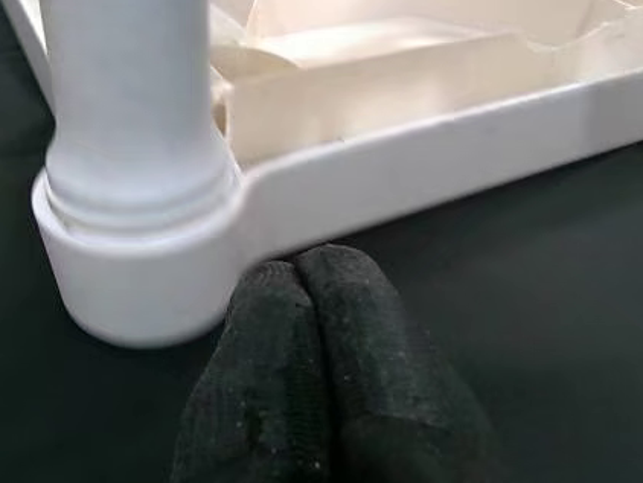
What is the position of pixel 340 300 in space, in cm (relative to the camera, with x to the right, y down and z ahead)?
(0.2, 0.7, 7.5)

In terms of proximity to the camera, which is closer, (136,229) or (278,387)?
(278,387)

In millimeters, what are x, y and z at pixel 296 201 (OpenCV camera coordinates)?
(-7, -10, 160)

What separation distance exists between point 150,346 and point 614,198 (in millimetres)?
165

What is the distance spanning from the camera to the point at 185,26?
11.5 cm

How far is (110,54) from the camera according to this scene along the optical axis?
111 mm

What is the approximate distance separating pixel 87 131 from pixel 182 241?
30 mm

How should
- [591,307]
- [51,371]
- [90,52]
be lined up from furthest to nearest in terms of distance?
1. [591,307]
2. [51,371]
3. [90,52]

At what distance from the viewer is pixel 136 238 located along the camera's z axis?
130mm

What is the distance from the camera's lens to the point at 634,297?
0.186m

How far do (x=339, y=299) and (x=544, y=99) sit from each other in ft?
0.490

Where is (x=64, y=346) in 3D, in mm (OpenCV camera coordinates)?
(-63, 26, 148)

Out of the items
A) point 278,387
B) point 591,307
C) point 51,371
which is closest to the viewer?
point 278,387

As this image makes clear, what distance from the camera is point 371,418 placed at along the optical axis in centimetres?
6.2

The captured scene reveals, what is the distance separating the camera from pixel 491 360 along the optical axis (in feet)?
0.530

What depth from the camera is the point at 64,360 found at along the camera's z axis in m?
0.145

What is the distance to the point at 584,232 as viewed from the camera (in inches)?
8.15

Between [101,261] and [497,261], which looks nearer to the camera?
[101,261]

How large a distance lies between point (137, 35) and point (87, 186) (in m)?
0.034

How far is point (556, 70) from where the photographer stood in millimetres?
258

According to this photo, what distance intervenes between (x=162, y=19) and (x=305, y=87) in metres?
0.086

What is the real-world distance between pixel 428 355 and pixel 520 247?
5.37 inches
